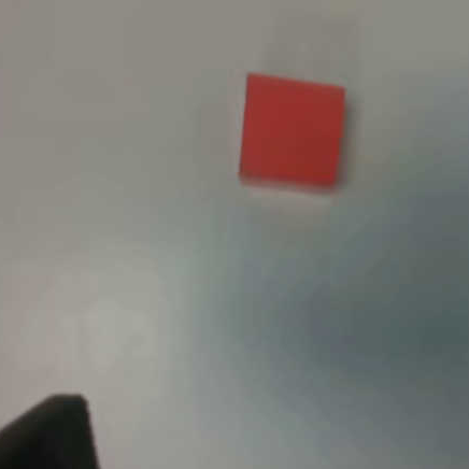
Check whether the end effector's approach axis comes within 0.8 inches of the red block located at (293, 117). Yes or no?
no

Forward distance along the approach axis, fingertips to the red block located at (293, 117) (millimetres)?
169 millimetres

